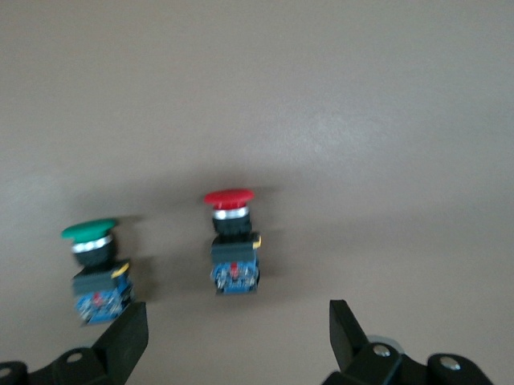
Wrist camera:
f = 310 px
The fingertips will meet the green button @ (91, 230) after a gripper-frame move of 122 millimetres left, 20 millimetres up and 88 millimetres forward.
Right now, the red button @ (226, 200) is 96 millimetres from the gripper tips.
